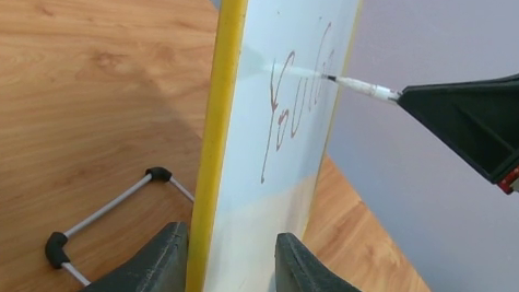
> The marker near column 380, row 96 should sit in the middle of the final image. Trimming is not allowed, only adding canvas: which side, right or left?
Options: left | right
right
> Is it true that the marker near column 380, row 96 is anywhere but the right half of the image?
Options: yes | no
no
